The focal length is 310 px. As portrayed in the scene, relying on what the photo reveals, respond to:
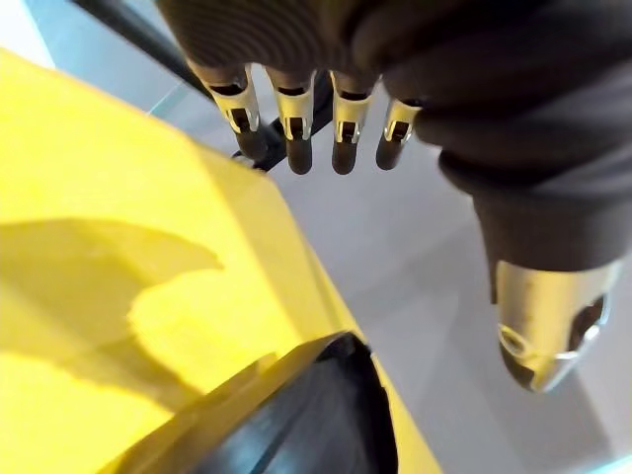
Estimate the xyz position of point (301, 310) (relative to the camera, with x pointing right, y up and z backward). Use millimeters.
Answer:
(-25, -57, -316)

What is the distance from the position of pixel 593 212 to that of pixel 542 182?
0.047 feet

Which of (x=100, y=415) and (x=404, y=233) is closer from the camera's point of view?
(x=100, y=415)

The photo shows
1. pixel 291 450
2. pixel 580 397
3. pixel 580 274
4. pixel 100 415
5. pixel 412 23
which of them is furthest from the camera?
pixel 580 397

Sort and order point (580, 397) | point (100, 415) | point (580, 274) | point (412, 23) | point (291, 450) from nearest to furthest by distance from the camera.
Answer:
1. point (412, 23)
2. point (580, 274)
3. point (100, 415)
4. point (291, 450)
5. point (580, 397)

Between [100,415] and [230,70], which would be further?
[100,415]

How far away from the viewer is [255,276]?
27.1cm

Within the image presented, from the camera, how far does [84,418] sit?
11.0cm

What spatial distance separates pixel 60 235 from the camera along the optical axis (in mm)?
136

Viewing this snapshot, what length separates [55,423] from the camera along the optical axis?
0.102 metres

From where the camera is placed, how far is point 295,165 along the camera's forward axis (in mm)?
196

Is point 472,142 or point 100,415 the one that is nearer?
point 472,142

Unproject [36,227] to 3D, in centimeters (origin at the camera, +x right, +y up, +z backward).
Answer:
(-12.3, 1.2, -12.8)

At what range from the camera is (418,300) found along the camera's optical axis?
2.238ft

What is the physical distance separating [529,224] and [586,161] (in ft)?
0.061

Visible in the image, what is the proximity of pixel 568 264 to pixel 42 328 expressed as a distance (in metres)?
0.174

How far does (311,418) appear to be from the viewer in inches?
7.72

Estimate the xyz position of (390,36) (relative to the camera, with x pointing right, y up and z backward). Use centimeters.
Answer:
(1.2, 4.1, -5.7)

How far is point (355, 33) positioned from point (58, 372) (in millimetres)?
143

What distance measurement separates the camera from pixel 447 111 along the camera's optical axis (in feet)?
0.217

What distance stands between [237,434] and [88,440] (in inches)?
2.04

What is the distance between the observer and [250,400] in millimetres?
142

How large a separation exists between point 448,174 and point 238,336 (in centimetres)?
17.3
